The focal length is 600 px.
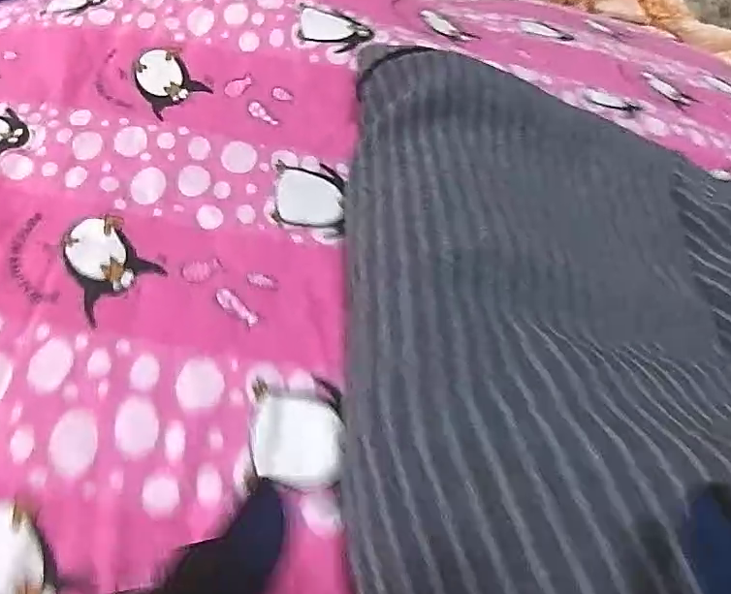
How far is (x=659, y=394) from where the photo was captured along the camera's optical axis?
0.168 m

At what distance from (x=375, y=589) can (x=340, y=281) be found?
150 millimetres

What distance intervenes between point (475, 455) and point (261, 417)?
3.61 inches

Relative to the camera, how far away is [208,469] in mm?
194

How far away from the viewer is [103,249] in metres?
0.250

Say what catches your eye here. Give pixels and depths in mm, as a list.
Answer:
- blanket (41, 307): 223 mm
- folded garment (524, 328): 193 mm

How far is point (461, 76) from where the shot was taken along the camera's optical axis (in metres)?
0.292

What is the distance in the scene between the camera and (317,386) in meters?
0.224

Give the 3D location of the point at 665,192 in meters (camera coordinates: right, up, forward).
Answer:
(0.144, 0.054, 0.261)

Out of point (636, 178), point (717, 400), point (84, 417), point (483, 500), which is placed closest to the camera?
point (483, 500)

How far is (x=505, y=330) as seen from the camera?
19.1 centimetres

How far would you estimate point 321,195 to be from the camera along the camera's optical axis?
0.988ft

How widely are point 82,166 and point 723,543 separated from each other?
1.002 ft

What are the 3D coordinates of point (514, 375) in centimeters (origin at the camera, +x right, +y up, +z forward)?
(4.4, -2.3, 17.2)

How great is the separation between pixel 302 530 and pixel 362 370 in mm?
57

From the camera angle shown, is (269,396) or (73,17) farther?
(73,17)

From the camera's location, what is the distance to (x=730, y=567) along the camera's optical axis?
7.9 centimetres

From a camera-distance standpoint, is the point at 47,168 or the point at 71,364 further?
the point at 47,168
